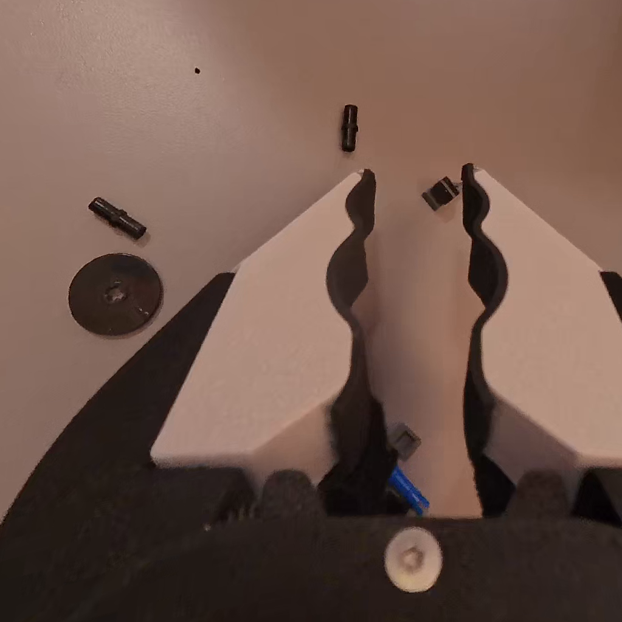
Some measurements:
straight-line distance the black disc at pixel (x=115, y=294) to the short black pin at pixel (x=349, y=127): 8.9 centimetres
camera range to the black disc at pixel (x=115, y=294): 16.3 centimetres
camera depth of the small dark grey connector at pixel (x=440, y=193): 16.3 centimetres
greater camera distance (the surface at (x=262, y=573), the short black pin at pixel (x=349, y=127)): the short black pin at pixel (x=349, y=127)
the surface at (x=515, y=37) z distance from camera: 17.2 centimetres
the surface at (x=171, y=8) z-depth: 16.5 centimetres
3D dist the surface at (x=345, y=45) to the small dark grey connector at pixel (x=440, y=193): 6.6 centimetres
